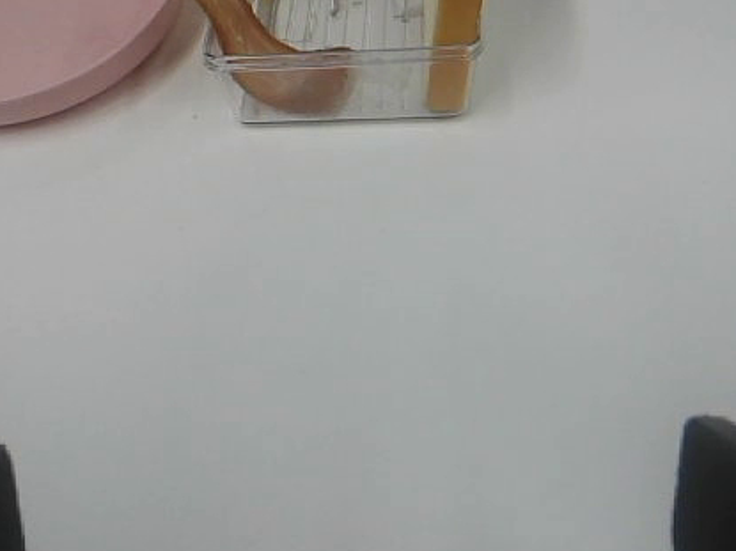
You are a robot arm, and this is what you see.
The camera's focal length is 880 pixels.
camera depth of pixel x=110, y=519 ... 34cm
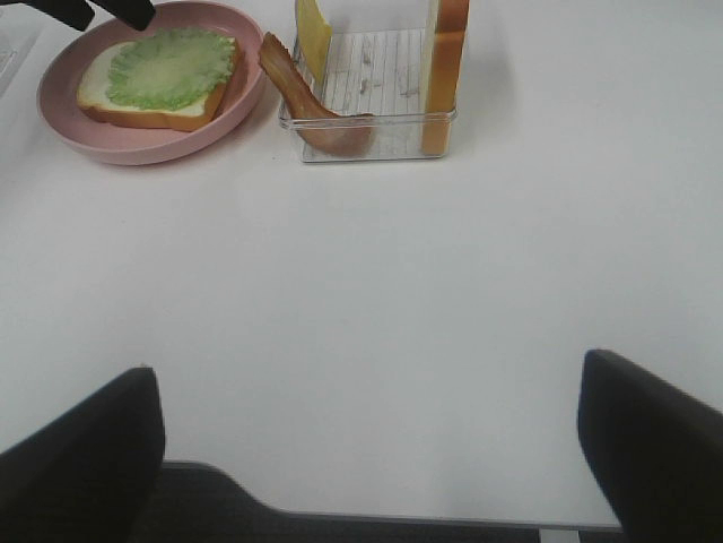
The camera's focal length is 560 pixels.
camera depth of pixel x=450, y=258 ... 39cm
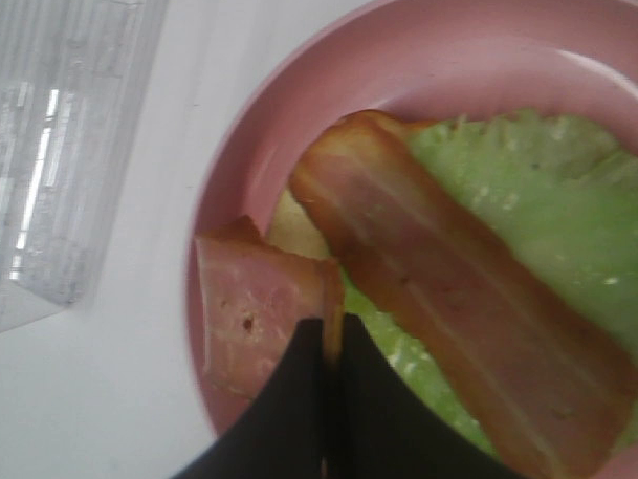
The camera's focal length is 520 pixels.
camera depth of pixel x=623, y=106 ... 16cm
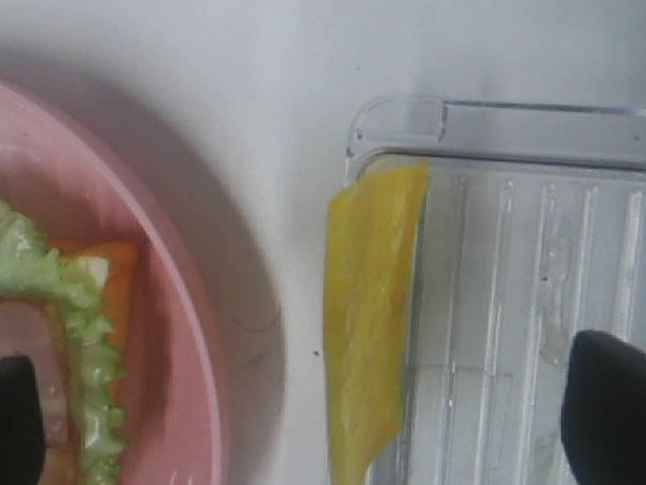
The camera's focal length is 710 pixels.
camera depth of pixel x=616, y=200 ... 19cm
